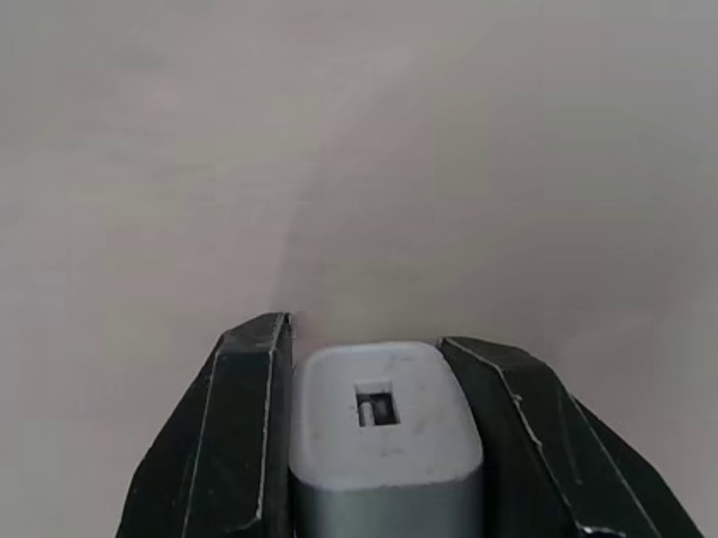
Tell me the distance from the camera to pixel (436, 523).
Maybe 74 mm.

What is the distance between pixel (395, 287) and pixel (508, 318), measured point to point?
They're about 20 mm apart.

Is pixel (223, 217) in front of pixel (689, 525), as seen from the camera? Yes or no?
no

Along the viewing direction, how far away is pixel (364, 164)?
108 mm, roughly.

how far is it pixel (436, 523) to pixel (223, 217)
About 58 mm, straight-line.

If you stretched a string from pixel (411, 228) straight to pixel (689, 525), how long would it be?
Somewhere around 61 mm.

What distance is pixel (395, 287) from the camera at?
114 mm, roughly.

Pixel (411, 228) — depth?
Maybe 112 mm.

